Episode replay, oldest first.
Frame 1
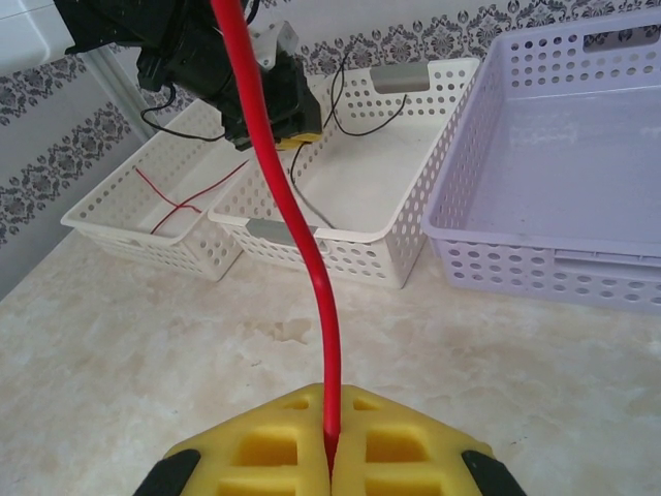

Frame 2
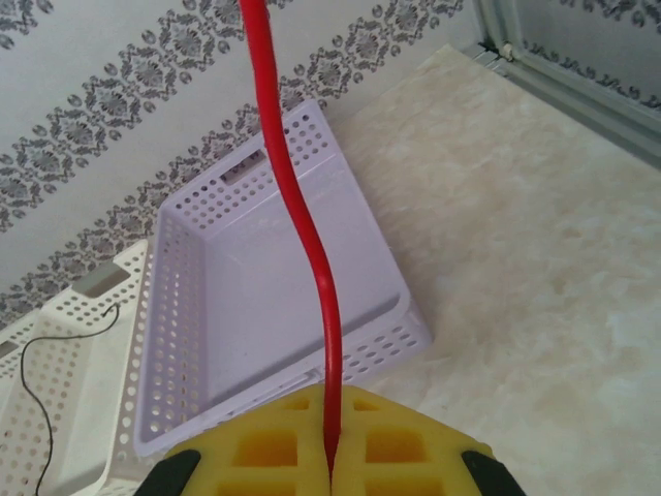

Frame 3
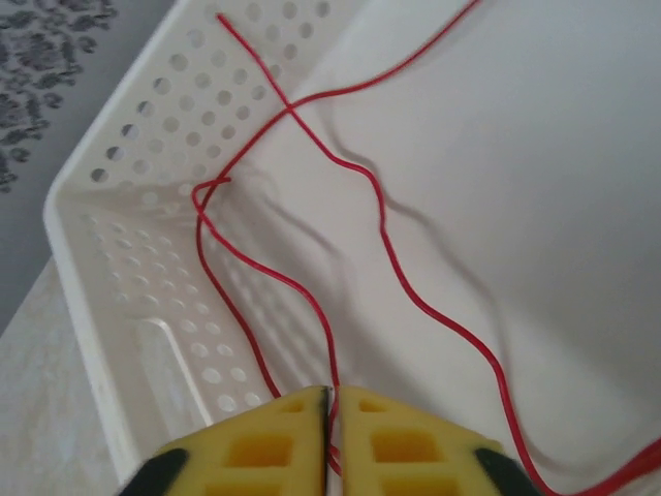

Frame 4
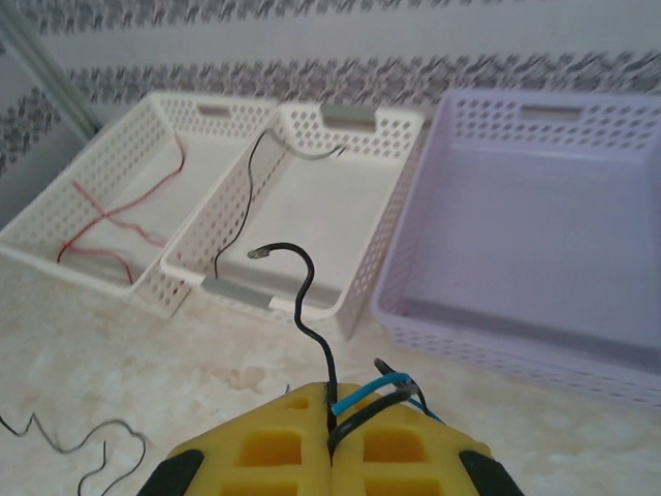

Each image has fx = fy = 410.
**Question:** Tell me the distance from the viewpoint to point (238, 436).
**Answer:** approximately 6.9 cm

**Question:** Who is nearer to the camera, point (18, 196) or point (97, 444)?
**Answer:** point (97, 444)

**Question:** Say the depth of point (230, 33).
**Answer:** approximately 58.6 cm

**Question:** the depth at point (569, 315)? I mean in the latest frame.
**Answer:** approximately 38.9 cm

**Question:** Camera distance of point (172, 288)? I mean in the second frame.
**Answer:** approximately 46.7 cm

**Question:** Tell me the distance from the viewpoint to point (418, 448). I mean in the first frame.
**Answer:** approximately 7.0 cm

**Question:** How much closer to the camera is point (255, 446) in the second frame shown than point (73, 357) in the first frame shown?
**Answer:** 39.3 cm

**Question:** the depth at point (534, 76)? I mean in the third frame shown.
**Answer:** approximately 17.2 cm

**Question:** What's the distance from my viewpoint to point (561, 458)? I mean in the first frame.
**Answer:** approximately 24.8 cm

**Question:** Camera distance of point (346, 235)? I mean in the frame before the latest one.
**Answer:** approximately 20.1 cm

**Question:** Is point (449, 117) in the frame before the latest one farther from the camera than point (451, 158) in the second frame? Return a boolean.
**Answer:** false

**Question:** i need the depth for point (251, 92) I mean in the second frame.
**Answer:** approximately 52.5 cm

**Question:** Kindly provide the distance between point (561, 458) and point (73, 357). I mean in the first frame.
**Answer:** approximately 48.9 cm

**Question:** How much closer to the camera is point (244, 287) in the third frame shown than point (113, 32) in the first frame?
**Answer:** 3.6 cm

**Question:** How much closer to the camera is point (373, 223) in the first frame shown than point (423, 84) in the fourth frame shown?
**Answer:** 11.3 cm

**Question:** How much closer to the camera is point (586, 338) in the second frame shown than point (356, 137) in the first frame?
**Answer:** 30.5 cm

